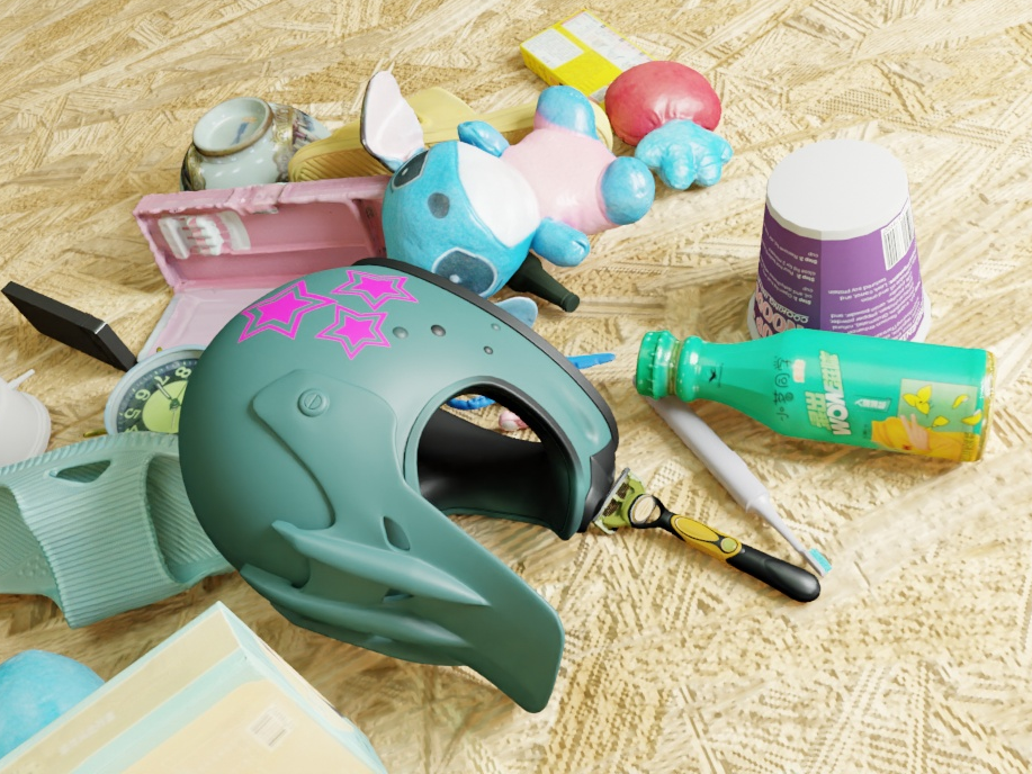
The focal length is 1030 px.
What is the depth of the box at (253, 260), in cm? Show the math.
Opposite edges: (133, 216), (383, 194)
Physical size: about 19.8 cm
Apparent size = sqrt((383 - 133)^2 + (216 - 194)^2) = 251 px
Depth = focal length * physical size / apparent size = 1030 * 19.8 / 251 = 81.3 cm
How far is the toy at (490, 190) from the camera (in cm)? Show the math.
Opposite edges: (384, 191), (655, 190)
Physical size: about 19.7 cm
Apparent size = sqrt((655 - 384)^2 + (191 - 190)^2) = 271 px
Depth = focal length * physical size / apparent size = 1030 * 19.7 / 271 = 74.9 cm
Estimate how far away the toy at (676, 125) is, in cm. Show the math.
Opposite edges: (671, 61), (671, 188)
Physical size: about 10.3 cm
Apparent size = 188 - 61 = 127 px
Depth = focal length * physical size / apparent size = 1030 * 10.3 / 127 = 83.5 cm
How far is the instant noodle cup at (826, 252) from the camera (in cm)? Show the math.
Opposite edges: (839, 139), (839, 332)
Physical size: about 12.6 cm
Apparent size = 332 - 139 = 193 px
Depth = focal length * physical size / apparent size = 1030 * 12.6 / 193 = 67.2 cm
